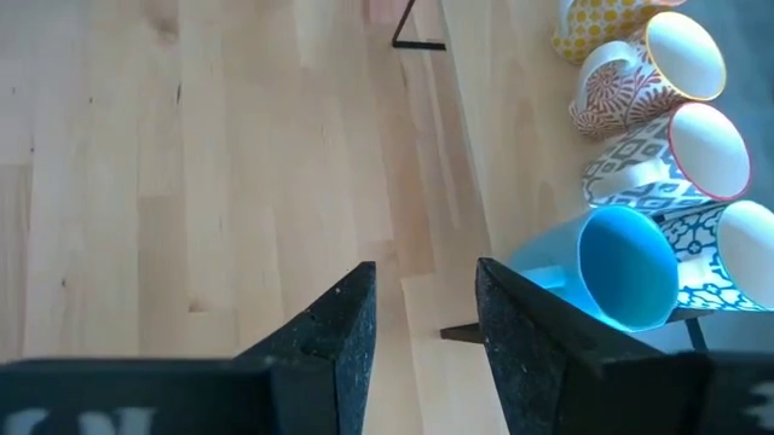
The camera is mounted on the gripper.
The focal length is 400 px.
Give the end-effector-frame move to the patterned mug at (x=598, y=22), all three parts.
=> Right by 0.192 m, up by 0.099 m, forward by 0.320 m.
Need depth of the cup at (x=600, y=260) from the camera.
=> 0.323 m.
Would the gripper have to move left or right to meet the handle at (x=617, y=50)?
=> Right.
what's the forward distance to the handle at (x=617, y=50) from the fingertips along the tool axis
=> 0.258 m.
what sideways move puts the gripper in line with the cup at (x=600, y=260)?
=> Right by 0.165 m.
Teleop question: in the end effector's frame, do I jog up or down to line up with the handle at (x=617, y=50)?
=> Up.
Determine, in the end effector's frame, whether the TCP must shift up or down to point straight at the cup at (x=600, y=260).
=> Down.
